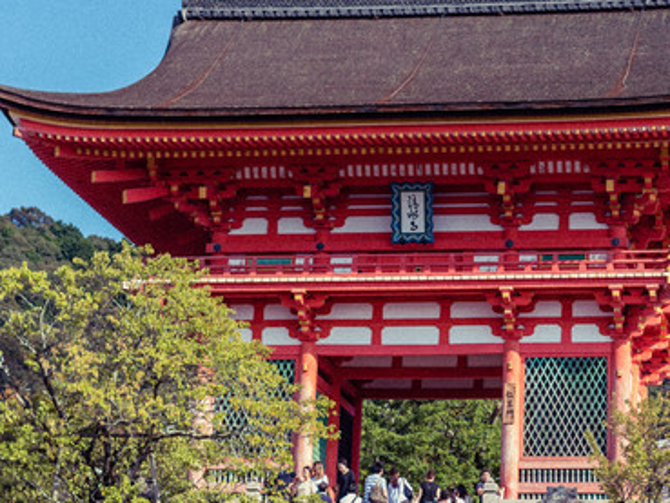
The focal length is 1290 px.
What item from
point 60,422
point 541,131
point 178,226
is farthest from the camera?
point 178,226

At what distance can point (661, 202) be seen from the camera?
901 inches

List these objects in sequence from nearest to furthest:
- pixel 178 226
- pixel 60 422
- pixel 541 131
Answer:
pixel 60 422
pixel 541 131
pixel 178 226

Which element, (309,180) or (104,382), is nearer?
(104,382)

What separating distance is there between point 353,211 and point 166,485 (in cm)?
787

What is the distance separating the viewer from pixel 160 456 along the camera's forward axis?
17.2 metres

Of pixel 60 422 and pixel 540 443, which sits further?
pixel 540 443

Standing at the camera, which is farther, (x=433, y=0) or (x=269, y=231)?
(x=433, y=0)

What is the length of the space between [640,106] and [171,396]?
30.0 ft

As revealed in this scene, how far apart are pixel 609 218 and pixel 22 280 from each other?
10111mm

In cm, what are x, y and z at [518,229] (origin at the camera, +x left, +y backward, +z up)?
(-327, -2296, 41)

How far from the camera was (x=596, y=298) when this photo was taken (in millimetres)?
21834

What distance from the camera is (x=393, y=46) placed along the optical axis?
2900cm

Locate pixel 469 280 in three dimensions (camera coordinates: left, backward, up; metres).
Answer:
(-2.27, -21.82, -0.48)

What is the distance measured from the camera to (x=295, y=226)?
24.1 meters

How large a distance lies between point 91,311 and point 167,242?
37.0ft

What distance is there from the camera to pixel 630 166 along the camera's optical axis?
874 inches

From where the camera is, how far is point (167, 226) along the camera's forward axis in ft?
91.7

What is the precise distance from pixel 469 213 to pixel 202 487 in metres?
7.61

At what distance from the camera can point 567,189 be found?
22871 mm

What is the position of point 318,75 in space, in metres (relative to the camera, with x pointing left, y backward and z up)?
(0.28, -27.45, 3.63)

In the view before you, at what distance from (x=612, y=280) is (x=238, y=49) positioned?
39.4 feet

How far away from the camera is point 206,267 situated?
22926 millimetres
